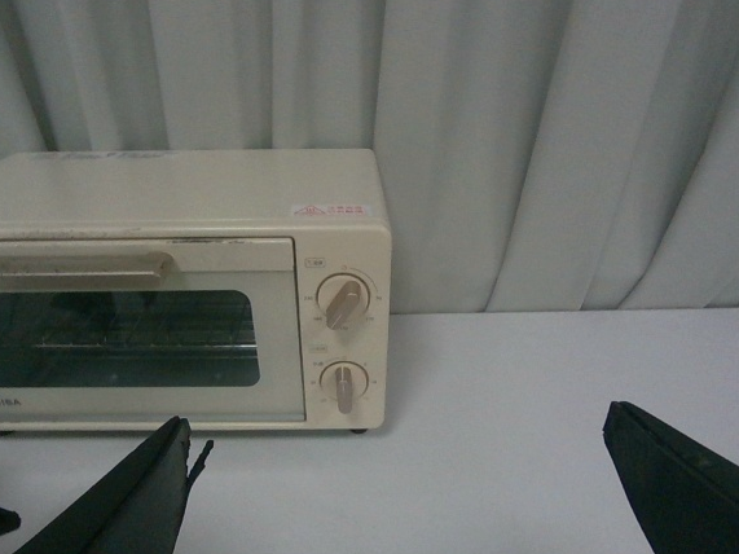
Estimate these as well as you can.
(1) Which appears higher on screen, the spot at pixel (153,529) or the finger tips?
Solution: the finger tips
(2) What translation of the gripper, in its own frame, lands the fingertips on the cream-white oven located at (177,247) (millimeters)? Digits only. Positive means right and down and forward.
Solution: -113, 67, 236
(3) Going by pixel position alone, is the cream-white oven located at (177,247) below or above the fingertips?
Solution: above
